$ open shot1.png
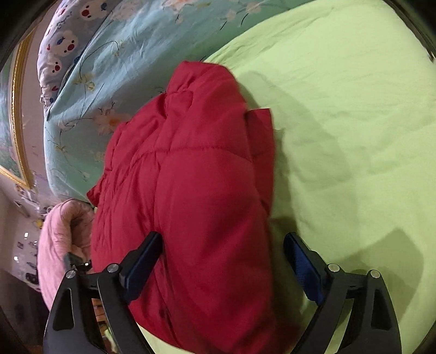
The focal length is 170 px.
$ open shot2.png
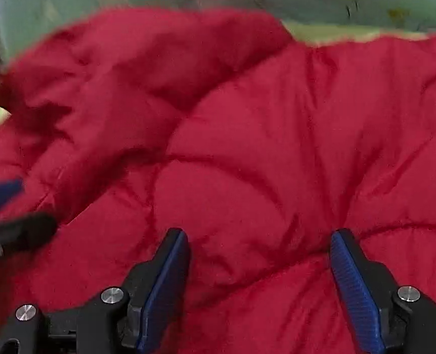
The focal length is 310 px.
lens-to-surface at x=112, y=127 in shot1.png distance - 343 mm.
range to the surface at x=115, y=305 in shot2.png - 74 mm.
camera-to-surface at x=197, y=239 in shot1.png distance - 82 mm.
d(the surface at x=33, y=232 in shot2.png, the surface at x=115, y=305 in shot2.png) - 105 mm.
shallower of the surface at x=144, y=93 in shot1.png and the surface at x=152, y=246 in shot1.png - The surface at x=152, y=246 in shot1.png.
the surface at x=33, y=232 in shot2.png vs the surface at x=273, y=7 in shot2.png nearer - The surface at x=33, y=232 in shot2.png.
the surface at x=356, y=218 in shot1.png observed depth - 79 mm.
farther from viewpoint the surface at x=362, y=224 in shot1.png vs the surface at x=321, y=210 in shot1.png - The surface at x=321, y=210 in shot1.png.
